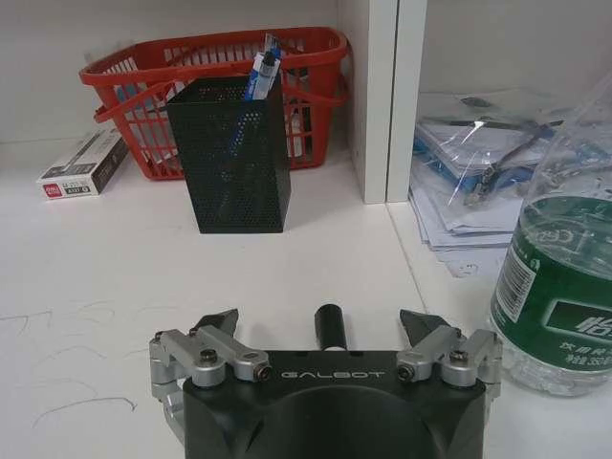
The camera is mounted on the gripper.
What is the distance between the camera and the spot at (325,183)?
37.3 centimetres
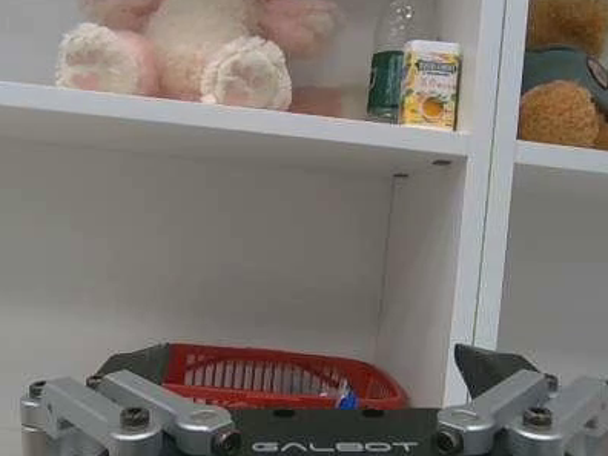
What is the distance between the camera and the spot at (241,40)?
46.9 centimetres
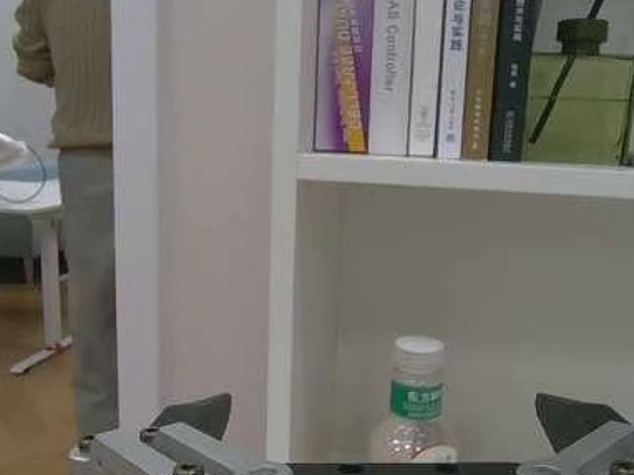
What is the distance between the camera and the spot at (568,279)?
67.3 centimetres
